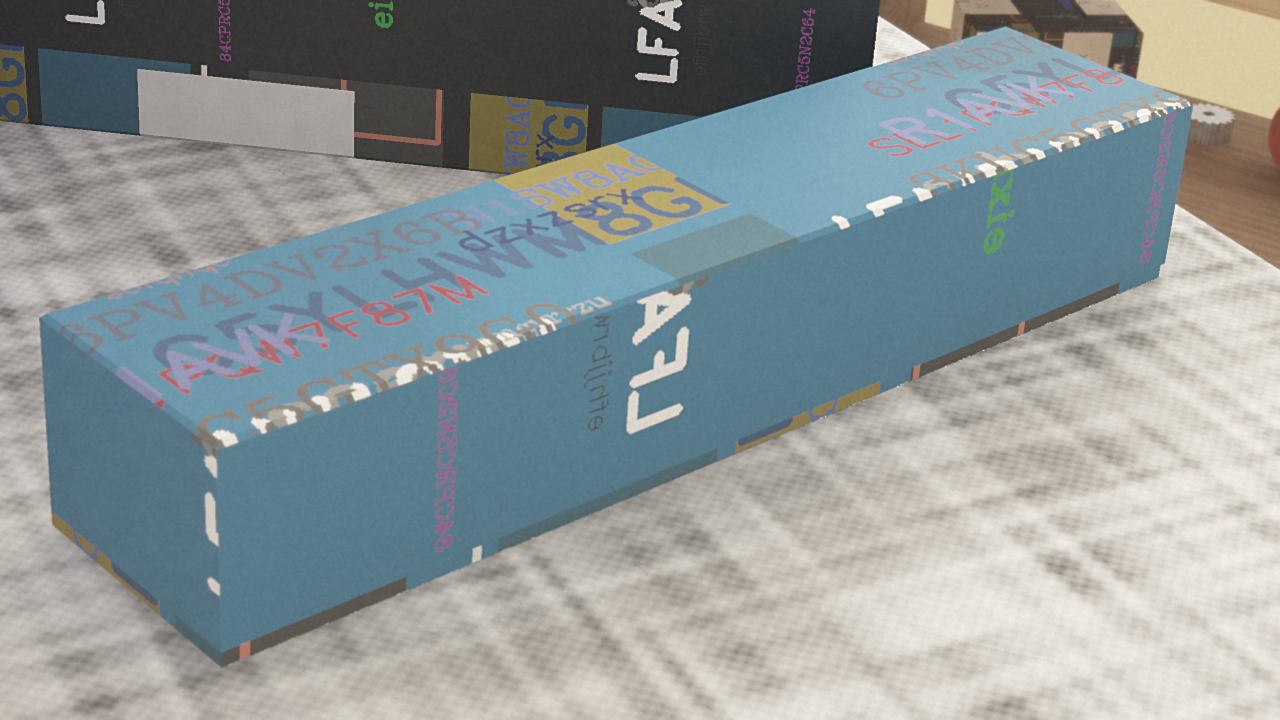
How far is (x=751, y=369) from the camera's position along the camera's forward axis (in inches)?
15.30

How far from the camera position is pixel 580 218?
0.386m

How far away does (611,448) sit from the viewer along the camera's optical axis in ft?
1.225

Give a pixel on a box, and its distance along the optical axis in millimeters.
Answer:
(586, 329), 359 millimeters

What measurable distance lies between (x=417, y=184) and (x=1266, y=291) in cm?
16.2

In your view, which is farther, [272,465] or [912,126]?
[912,126]

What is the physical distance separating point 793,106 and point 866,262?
0.045 m

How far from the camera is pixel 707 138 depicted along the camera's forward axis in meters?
0.416

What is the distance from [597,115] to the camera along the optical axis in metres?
0.477

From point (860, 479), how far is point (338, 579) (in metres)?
0.091

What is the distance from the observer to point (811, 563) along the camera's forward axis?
0.369 metres

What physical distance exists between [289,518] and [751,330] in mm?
87

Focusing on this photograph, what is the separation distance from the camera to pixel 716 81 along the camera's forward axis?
470mm

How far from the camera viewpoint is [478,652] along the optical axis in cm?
34.4

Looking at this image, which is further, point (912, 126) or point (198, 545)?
point (912, 126)

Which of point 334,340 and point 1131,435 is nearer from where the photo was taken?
point 334,340

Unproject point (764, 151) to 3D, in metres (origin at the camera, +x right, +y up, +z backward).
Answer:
(0.021, 0.035, -0.413)

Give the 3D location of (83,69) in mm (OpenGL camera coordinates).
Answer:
(-109, 57, -485)
